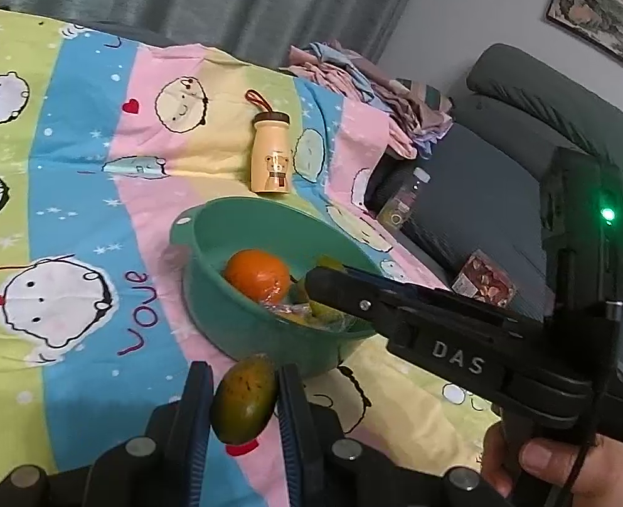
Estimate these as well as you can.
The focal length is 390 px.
Input: Which is at a greater distance from the camera, the surface at x=0, y=95 or the surface at x=223, y=120? Reply in plain English.
Output: In terms of distance to the camera, between the surface at x=0, y=95 and the surface at x=223, y=120 the larger belongs to the surface at x=223, y=120.
Input: Is the surface at x=121, y=256 nearer than 20 cm to the camera or not?
Output: no
Input: For this image, is the surface at x=457, y=276 less than 47 cm away from the camera?
Output: no
Input: Of the surface at x=429, y=68 and the surface at x=227, y=8, which sits deeper in the scene? Reply in plain English.
Output: Of the pair the surface at x=429, y=68 and the surface at x=227, y=8, the one farther out is the surface at x=429, y=68.
Input: distance camera the surface at x=128, y=212
No need to be exact. Reply in plain English.
Output: Along the camera's viewing axis, the surface at x=128, y=212 is 41 cm out.
Input: Let me check the distance from the surface at x=227, y=8 to the surface at x=128, y=212. No need to be exact. Reply in plain English.
Output: Measured in 3D, the distance from the surface at x=227, y=8 to the surface at x=128, y=212 is 84 cm.
